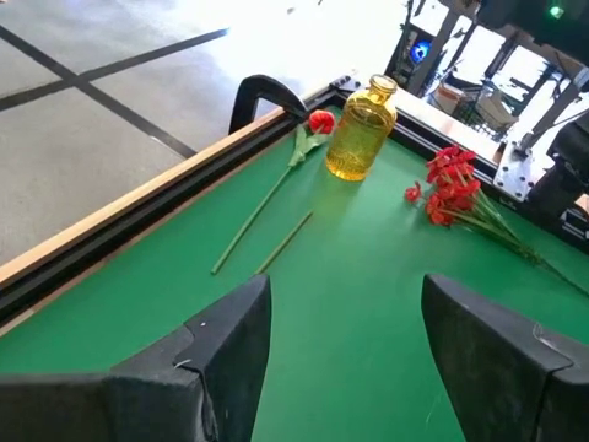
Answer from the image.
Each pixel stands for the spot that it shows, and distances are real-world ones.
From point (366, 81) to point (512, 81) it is 2.655 meters.
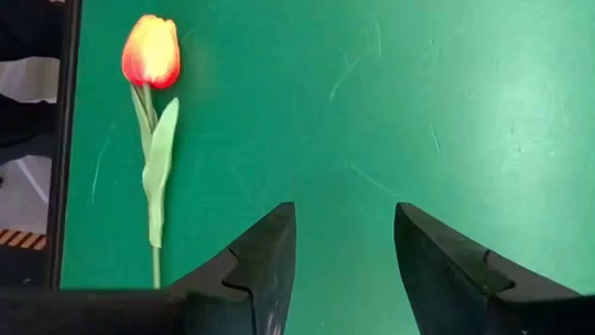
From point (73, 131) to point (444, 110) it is 0.265 meters.
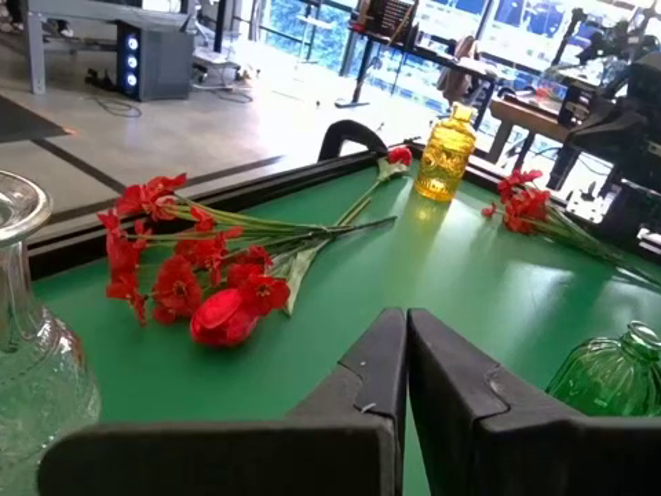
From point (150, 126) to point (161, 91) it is 0.602 meters.
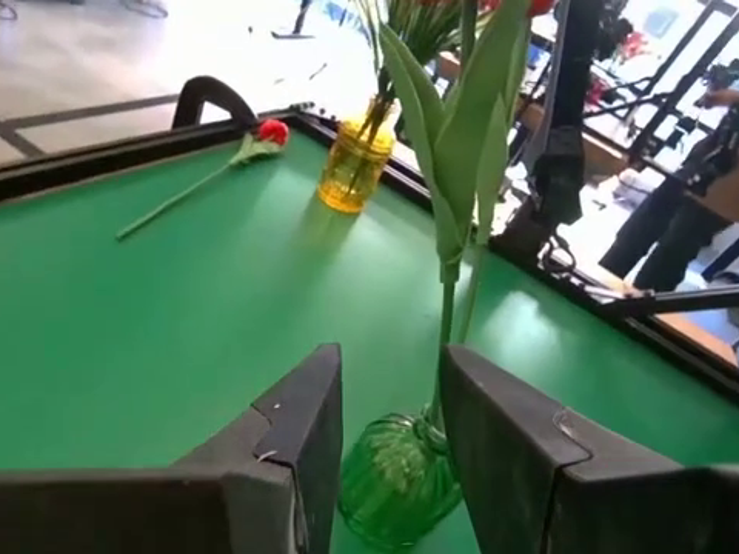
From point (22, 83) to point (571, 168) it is 2.387 meters.
